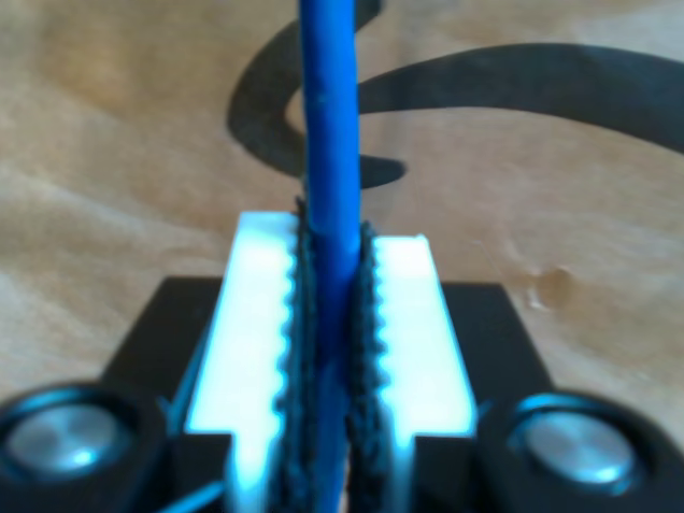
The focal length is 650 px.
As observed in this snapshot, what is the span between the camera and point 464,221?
193 mm

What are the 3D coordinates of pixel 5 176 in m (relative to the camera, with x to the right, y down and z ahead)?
(-0.094, -0.022, 0.186)

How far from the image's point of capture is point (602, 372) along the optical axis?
8.49 inches

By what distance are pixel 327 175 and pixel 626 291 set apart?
0.140m

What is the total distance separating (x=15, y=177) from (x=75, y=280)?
0.112 ft

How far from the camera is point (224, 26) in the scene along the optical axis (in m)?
0.169

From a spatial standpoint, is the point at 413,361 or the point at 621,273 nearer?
the point at 413,361

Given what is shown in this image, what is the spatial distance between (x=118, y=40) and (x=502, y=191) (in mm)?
112

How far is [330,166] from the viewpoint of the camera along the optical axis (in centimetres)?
9.9

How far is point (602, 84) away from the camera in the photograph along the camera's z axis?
0.575 feet

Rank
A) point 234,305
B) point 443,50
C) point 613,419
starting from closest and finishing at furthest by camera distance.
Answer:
point 613,419, point 234,305, point 443,50

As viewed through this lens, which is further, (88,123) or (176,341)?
(88,123)

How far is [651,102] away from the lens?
177 millimetres

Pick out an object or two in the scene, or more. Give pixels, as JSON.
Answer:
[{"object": "cable", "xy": [326, 181]}]

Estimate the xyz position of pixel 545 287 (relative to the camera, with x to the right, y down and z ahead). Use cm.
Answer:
(6.3, 1.0, 20.3)

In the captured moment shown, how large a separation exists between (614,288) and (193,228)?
0.130 metres

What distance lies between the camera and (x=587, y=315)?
0.207 metres

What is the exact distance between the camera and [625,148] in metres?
0.183
